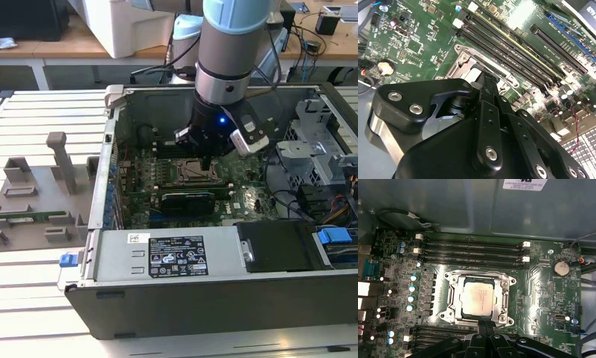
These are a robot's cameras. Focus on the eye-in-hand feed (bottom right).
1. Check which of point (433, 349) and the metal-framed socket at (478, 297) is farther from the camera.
the metal-framed socket at (478, 297)
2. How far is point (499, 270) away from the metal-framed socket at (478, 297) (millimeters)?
approx. 49 mm
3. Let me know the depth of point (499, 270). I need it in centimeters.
approx. 21.3 cm
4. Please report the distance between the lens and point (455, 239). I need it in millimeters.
approx. 218 mm
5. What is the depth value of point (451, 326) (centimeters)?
approx. 20.5 cm
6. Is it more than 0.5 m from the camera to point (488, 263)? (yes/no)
no
